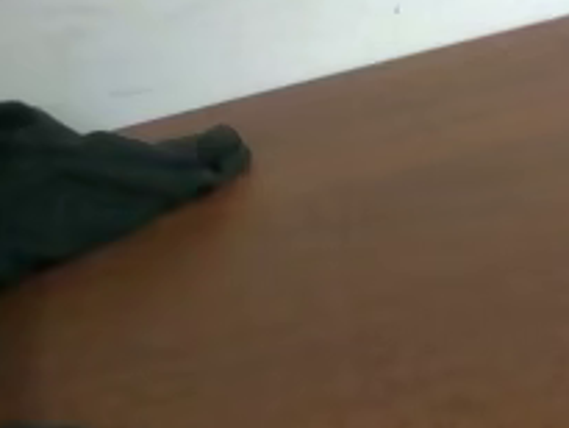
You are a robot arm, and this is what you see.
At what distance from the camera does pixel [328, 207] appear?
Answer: 47.8 cm
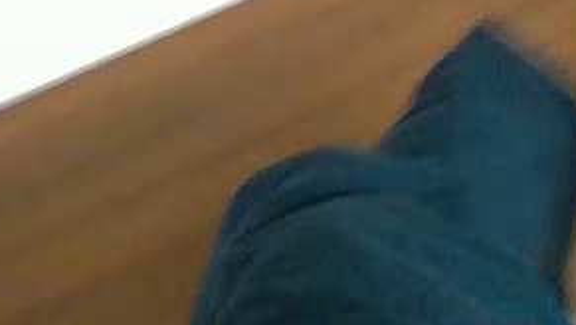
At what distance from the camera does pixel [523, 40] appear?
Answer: 45.6 cm
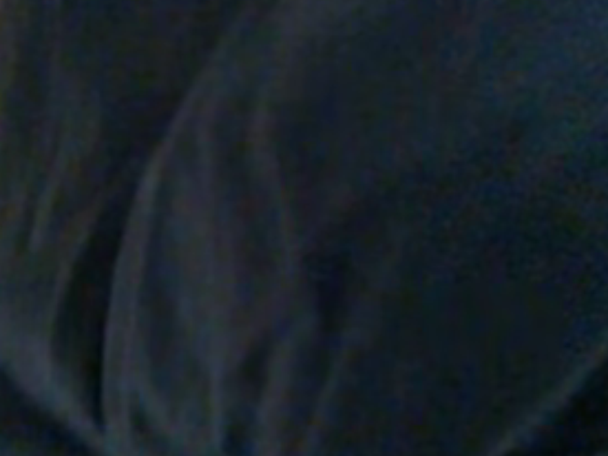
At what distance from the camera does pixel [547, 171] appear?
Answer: 19.2 cm
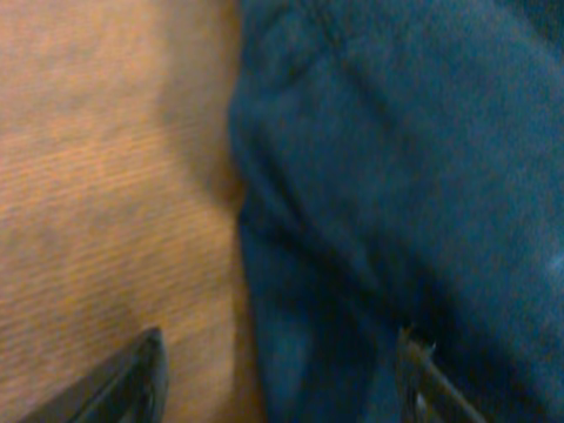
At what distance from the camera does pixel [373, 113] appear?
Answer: 10.9 cm
